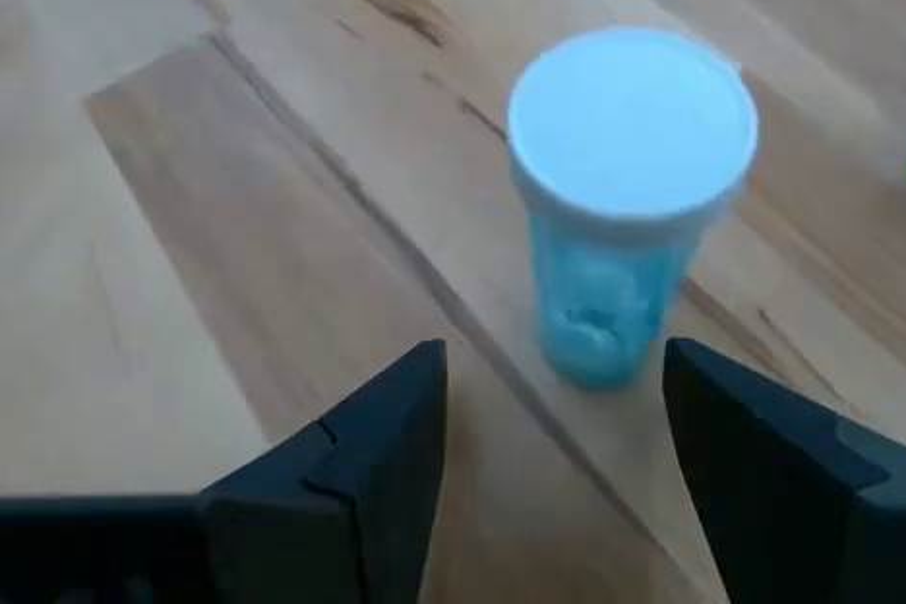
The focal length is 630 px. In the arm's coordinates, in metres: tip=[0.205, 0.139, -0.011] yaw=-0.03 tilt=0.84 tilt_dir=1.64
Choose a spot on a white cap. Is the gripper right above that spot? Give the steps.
White cap: pixel (628, 198)
Spot straight below the gripper: (565, 364)
Offset right in the picture ≈ 0.008 m
Offset up in the picture ≈ 0.000 m
Picture right, in the arm's axes = (cos(yaw), sin(yaw)) = (cos(-0.03), sin(-0.03)) = (1.000, -0.030)
Picture up, in the arm's axes = (-sin(yaw), cos(yaw)) = (0.030, 1.000)
Move = offset right · picture right + offset up · picture up = 0.008 · (1.000, -0.030) + 0.000 · (0.030, 1.000) = (0.008, 0.000) m
Goal = tip + move = (0.205, 0.139) + (0.008, 0.000) = (0.213, 0.139) m
Length of the move = √(0.008² + 0.000²) = 0.008 m
Lined up (within 0.02 m)? 0.008 < 0.02, so yes
